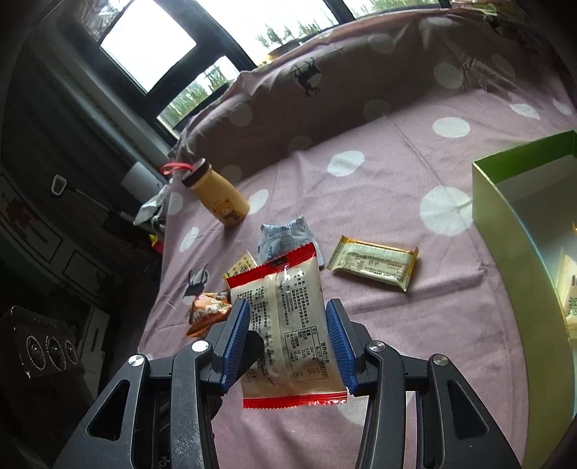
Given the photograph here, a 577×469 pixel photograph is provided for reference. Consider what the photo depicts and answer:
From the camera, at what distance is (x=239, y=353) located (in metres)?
0.088

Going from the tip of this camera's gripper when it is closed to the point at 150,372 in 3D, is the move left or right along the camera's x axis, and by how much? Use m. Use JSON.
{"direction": "left", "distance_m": 0.053}

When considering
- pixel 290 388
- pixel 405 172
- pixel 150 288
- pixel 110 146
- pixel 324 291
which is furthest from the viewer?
pixel 150 288

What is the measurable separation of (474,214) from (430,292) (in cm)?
9.4

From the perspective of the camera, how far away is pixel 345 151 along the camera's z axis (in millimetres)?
364

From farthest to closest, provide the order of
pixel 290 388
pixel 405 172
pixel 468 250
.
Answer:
1. pixel 405 172
2. pixel 468 250
3. pixel 290 388

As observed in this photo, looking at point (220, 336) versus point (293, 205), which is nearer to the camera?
point (220, 336)

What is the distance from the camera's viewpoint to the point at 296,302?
4.90 inches

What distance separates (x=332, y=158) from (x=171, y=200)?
0.482 metres

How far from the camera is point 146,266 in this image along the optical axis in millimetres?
1835

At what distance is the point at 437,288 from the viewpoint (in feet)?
0.529

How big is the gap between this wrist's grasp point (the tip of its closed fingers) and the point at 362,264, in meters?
0.115

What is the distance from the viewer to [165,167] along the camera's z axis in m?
0.347

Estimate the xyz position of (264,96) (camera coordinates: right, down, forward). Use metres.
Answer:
(-0.053, -0.362, 0.446)

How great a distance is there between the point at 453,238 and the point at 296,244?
0.172 metres

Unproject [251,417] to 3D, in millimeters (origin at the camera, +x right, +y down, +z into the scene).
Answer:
(-36, 177, 179)

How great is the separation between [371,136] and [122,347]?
2027 mm

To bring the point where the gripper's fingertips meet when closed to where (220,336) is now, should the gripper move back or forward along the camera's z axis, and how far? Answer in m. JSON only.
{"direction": "back", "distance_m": 0.041}

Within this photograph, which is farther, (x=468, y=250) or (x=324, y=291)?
(x=324, y=291)

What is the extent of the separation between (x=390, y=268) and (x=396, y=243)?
37 mm

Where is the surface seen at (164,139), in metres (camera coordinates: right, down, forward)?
(-0.760, -0.673, 1.122)

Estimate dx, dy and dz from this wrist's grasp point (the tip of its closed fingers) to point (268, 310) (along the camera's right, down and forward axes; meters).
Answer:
(-0.012, 0.002, 0.002)

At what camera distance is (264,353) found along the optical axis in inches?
4.69

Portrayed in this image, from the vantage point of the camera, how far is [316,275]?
0.422 feet

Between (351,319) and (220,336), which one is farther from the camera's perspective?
(351,319)

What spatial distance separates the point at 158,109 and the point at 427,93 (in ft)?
4.379

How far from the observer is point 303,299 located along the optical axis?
0.123 meters
